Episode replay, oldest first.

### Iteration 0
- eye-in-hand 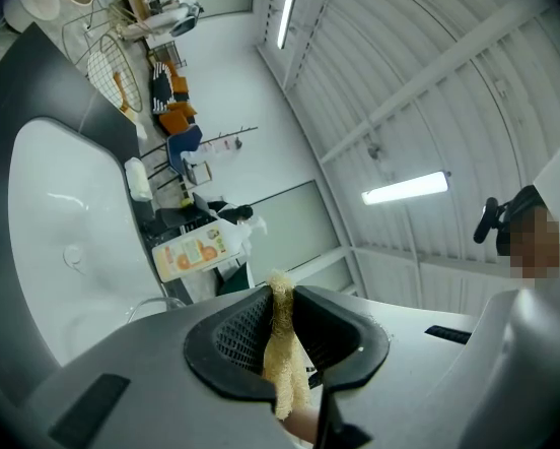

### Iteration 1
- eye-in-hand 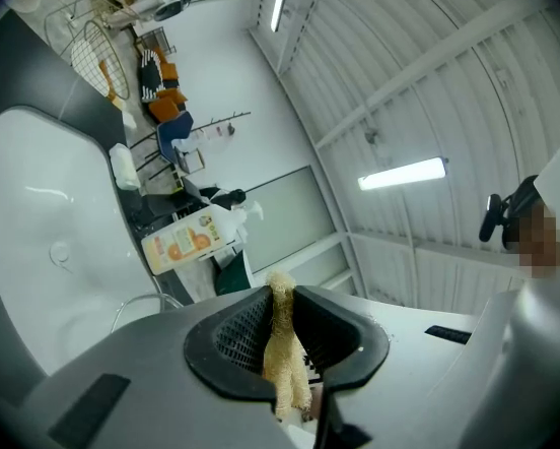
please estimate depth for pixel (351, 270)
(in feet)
11.4

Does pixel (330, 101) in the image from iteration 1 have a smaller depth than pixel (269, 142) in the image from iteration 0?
yes

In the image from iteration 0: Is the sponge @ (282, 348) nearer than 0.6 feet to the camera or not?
yes

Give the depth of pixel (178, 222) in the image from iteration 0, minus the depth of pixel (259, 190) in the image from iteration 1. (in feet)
-8.5

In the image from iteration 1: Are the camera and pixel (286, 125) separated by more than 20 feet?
no

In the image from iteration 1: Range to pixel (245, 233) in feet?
8.8

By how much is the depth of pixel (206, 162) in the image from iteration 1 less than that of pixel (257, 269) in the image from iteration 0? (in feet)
1.7

